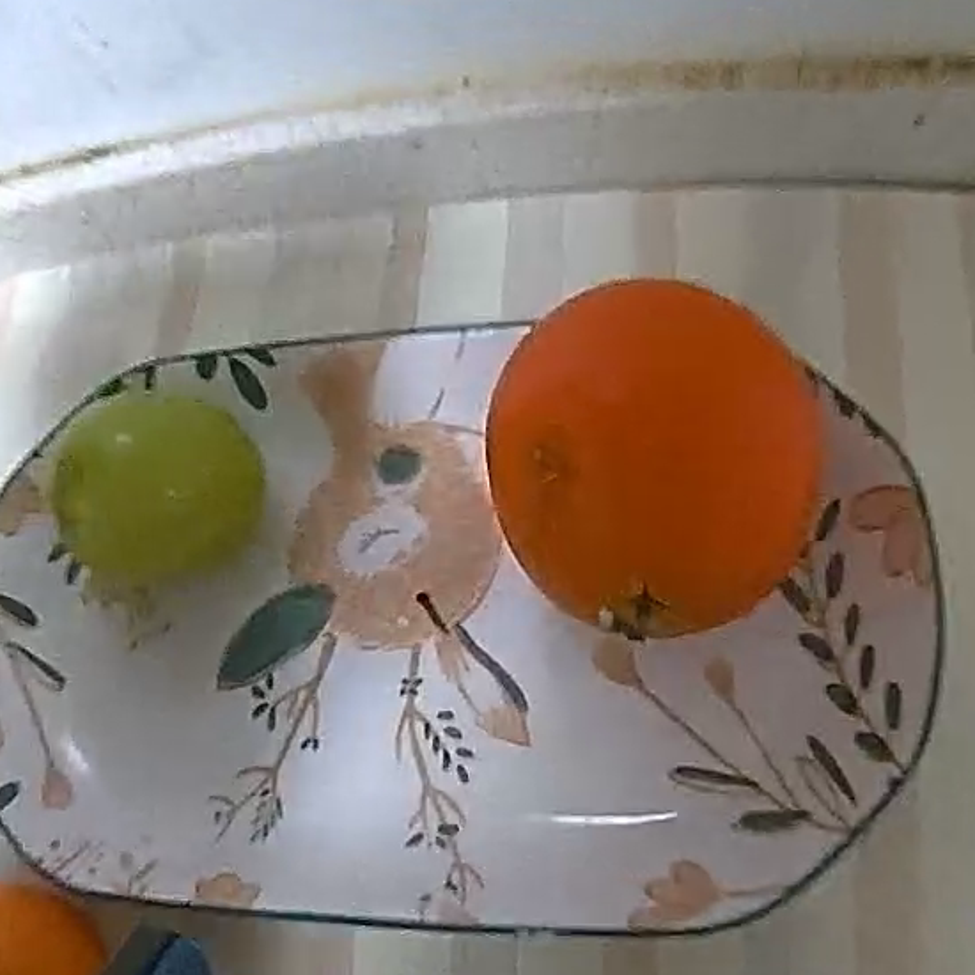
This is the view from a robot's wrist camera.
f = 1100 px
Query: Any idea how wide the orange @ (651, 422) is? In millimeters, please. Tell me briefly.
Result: A grasp on the orange @ (651, 422) requires a jaw opening of about 71 millimeters.
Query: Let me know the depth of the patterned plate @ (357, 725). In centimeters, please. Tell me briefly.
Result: Relative to the camera, the patterned plate @ (357, 725) sits at a depth of 28.1 centimeters.
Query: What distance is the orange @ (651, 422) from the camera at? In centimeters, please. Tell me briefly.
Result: The camera is separated from the orange @ (651, 422) by 21.7 centimeters.
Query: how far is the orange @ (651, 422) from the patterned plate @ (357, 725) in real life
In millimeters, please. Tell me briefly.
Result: A string stretched from the patterned plate @ (357, 725) to the orange @ (651, 422) would measure 119 millimeters.
